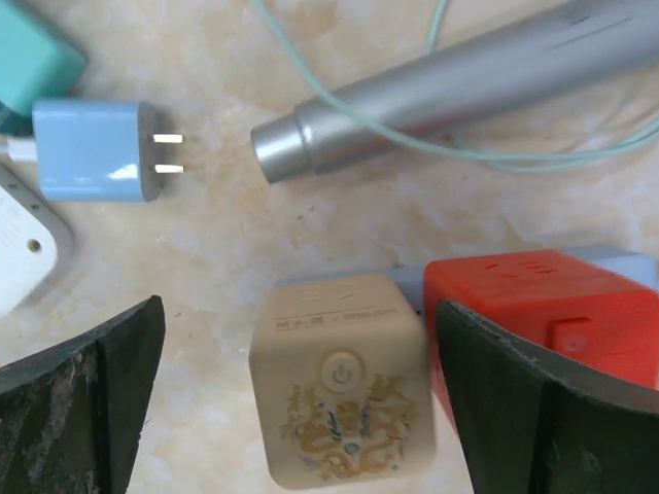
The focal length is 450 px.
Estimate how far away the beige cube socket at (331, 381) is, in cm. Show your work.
True size ~ 5.4 cm
Edges: (254, 392), (429, 369)
Size in the image = sqrt((429 - 254)**2 + (392 - 369)**2) = 177 px
Distance from the camera = focal length * true size / size in the image = 450 * 5.4 / 177 = 13.7 cm
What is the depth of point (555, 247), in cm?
21.8
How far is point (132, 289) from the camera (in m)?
0.22
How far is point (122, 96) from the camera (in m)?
0.20
